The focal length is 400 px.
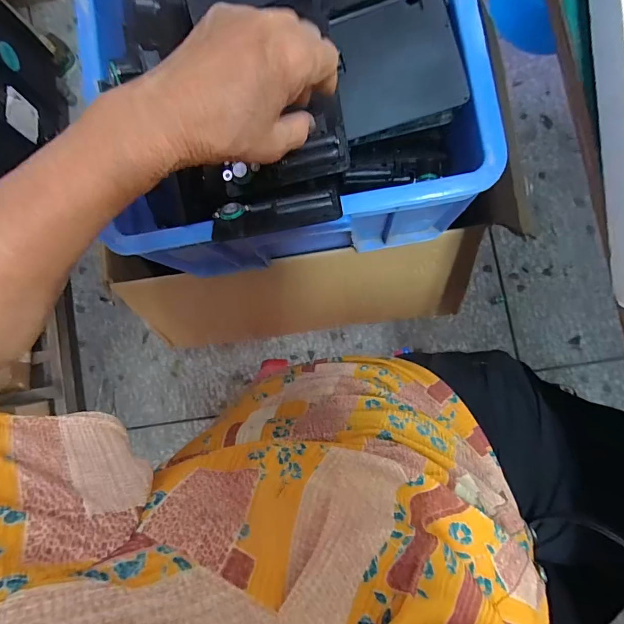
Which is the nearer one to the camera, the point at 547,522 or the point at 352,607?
the point at 352,607

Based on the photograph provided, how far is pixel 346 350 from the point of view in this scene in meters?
1.004

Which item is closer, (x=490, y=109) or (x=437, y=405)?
(x=490, y=109)

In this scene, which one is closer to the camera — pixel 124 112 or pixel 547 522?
pixel 124 112

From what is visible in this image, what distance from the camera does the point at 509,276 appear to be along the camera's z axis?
0.984 meters

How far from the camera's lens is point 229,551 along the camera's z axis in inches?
6.18

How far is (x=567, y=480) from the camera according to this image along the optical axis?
14.45 inches

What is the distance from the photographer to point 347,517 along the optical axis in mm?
196

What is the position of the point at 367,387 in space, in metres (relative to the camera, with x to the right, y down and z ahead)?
(0.053, 0.074, 0.394)

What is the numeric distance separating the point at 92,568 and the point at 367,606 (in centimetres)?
11.7

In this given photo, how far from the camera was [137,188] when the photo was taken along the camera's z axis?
22.8 centimetres

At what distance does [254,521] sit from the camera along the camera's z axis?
6.86 inches

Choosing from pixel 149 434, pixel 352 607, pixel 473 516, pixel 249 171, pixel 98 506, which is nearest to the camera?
pixel 98 506

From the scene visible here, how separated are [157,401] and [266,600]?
970 millimetres

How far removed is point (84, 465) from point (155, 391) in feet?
3.050

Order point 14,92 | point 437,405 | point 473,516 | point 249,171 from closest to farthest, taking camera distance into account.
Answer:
1. point 473,516
2. point 249,171
3. point 437,405
4. point 14,92

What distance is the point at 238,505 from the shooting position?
18.2 cm

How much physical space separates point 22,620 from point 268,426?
21.8 centimetres

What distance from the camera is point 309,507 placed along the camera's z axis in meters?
0.198

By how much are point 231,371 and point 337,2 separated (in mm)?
827

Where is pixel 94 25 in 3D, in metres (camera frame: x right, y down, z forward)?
(-0.214, -0.281, 0.387)

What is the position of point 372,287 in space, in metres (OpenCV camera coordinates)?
(0.092, -0.038, 0.623)

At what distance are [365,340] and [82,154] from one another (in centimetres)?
84.9
